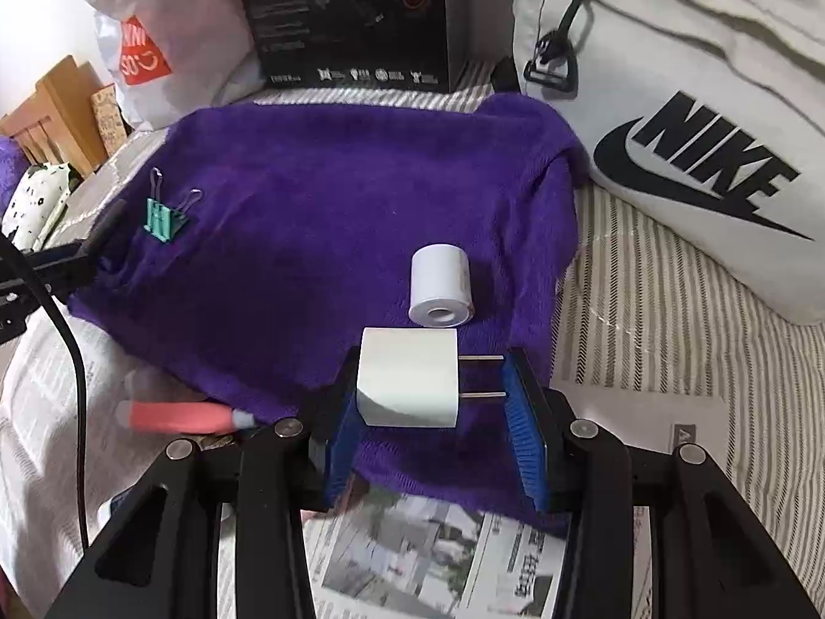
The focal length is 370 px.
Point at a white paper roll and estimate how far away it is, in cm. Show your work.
Position in the image: (441, 302)
Opposite edges: (410, 286), (470, 286)
Size in pixels = 470 - 410 = 60 px
Real size ~ 2.7 cm
Distance from the camera = focal length * real size / size in pixels = 370 * 2.7 / 60 = 16.7 cm
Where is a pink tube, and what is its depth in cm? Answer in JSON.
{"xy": [147, 417], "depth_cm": 13.4}
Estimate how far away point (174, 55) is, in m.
0.259
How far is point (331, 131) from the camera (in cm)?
26.0
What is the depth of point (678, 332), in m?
0.176
